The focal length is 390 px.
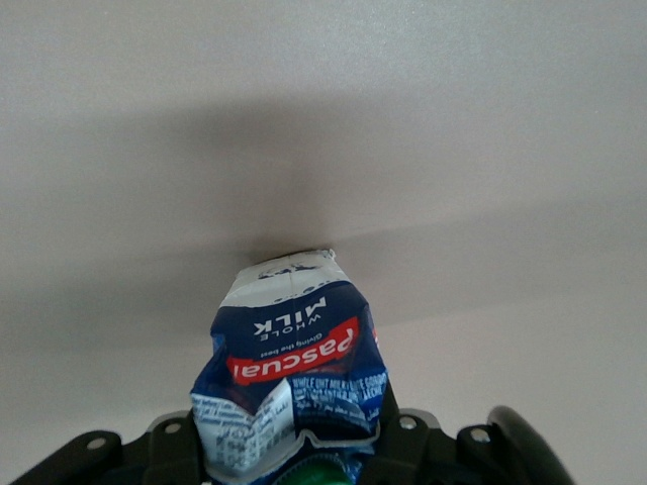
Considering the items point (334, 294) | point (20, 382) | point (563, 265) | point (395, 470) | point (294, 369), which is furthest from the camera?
point (20, 382)

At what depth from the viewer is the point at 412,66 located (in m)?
0.252

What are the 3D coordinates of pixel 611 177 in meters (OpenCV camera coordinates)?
(0.207, -0.049, 0.281)

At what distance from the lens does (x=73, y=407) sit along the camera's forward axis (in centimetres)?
35.4

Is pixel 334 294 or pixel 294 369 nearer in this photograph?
pixel 294 369

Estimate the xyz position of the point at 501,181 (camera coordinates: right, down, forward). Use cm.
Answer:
(12.7, -4.5, 28.2)

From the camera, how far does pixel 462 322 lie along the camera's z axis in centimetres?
32.7

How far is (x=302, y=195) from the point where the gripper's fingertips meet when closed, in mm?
153

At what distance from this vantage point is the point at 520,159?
0.904 ft

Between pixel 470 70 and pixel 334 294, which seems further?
pixel 470 70

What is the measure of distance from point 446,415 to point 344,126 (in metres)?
0.281

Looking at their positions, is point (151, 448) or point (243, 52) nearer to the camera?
point (151, 448)

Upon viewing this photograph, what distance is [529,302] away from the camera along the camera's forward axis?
0.321m

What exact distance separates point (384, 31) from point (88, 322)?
31.5 centimetres

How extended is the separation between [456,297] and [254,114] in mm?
209

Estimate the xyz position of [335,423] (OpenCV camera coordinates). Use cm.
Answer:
(0.2, 4.8, 10.5)

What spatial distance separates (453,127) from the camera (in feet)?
0.875

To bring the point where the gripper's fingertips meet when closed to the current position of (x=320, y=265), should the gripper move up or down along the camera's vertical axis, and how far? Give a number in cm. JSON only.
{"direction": "up", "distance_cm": 4.9}

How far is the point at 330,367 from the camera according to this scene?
0.106m

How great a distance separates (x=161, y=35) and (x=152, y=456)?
24.1cm

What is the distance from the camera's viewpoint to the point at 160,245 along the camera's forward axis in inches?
11.64

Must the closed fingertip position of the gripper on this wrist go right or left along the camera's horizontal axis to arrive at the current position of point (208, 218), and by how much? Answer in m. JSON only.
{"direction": "left", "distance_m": 0.076}

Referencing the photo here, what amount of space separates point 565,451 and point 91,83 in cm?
51.9

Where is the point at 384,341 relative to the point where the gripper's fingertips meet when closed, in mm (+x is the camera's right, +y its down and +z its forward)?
(61, 23, 169)

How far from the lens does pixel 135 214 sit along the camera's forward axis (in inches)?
11.27

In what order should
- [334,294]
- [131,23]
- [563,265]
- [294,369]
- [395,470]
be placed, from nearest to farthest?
[395,470], [294,369], [334,294], [131,23], [563,265]

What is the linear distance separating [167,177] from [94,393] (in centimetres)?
21.8
